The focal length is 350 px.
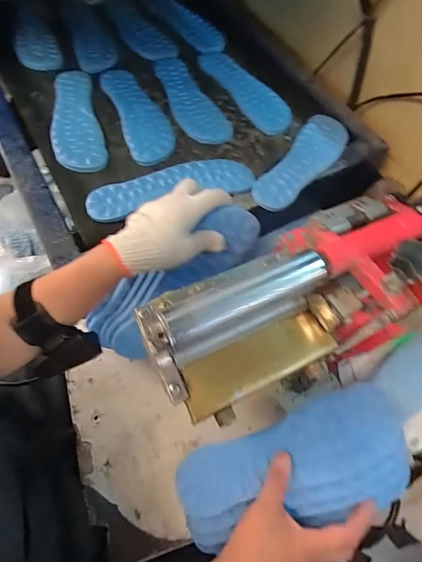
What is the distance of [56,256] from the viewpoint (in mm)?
472

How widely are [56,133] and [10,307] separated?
1.136 feet

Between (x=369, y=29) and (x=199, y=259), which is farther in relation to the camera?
(x=369, y=29)

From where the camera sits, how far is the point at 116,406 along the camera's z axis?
1.624 feet

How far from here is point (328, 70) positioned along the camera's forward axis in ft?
2.329

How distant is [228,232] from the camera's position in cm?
43.5

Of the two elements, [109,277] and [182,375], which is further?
[109,277]

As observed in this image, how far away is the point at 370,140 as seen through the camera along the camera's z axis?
2.037 feet

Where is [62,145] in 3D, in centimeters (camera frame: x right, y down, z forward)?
(-24.1, -21.9, 56.7)

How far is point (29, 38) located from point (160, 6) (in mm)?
285

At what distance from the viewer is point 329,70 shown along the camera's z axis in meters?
0.712

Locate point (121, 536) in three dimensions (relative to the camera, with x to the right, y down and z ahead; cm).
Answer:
(-11.0, 31.3, 42.9)

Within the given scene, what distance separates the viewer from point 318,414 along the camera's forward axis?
38.1cm

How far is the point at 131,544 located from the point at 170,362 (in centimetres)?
27.7

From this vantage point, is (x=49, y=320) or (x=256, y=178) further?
(x=256, y=178)

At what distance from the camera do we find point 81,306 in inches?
14.22

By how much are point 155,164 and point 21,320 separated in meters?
0.323

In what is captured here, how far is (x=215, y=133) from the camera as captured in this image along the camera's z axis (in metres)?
0.605

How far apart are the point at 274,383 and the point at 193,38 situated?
0.709 meters

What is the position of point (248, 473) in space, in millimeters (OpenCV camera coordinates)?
(38, 197, 358)

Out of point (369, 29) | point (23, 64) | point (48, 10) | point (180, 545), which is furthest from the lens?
point (48, 10)

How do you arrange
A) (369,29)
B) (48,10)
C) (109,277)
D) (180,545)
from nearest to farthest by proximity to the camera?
(109,277) → (180,545) → (369,29) → (48,10)

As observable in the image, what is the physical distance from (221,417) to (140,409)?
21.7 centimetres
